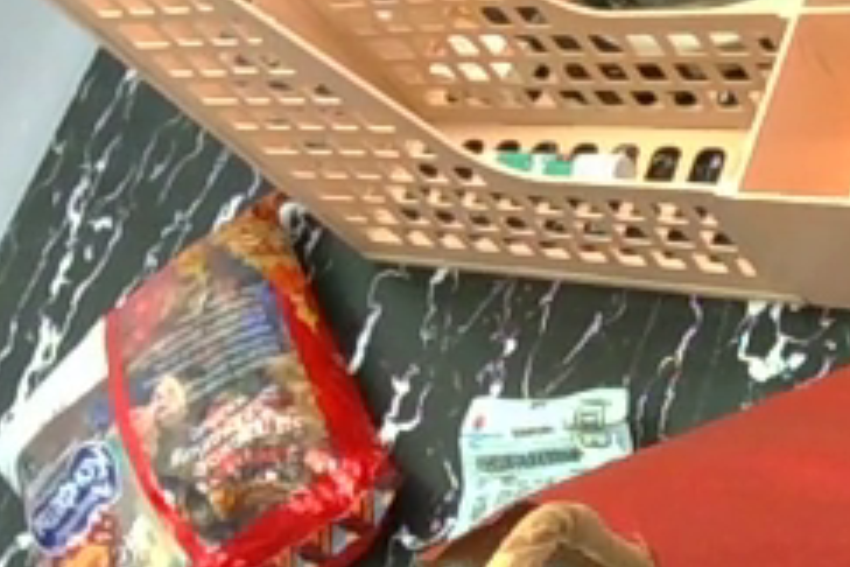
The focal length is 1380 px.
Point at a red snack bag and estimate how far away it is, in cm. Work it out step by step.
Location: (208, 474)
Edge pixels: (33, 531), (352, 385)
Size in pixels = √((352 - 33)² + (531 - 385)²) = 351 px
Real size ≈ 17.6 cm
Distance from the camera = focal length · real size / size in pixels = 1380 · 17.6 / 351 = 69.2 cm
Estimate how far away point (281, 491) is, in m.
0.63
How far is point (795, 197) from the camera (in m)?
0.54
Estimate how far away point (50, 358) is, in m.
0.82
